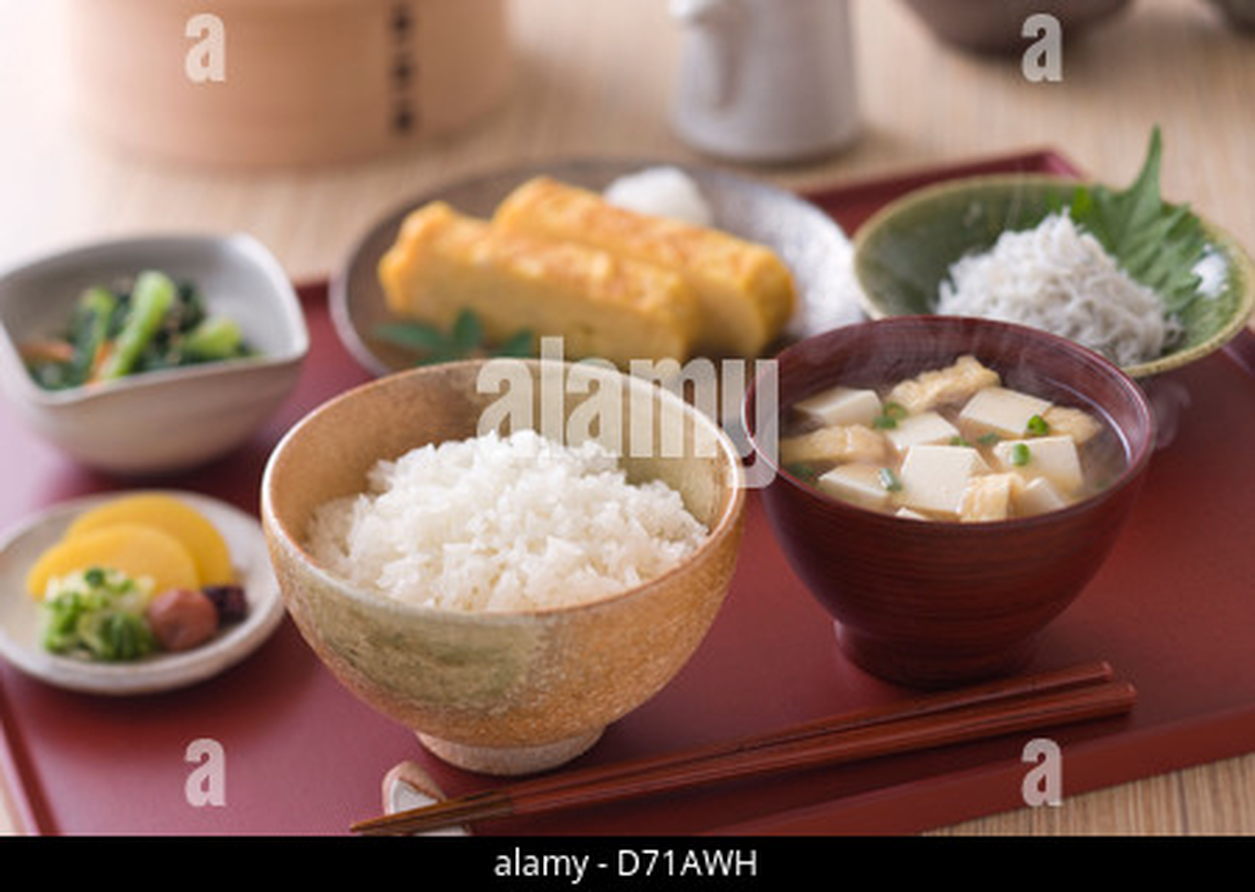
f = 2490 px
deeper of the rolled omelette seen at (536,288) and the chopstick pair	The rolled omelette
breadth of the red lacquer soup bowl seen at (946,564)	10cm
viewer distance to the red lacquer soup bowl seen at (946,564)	65cm
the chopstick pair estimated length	21cm
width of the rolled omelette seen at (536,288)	3cm
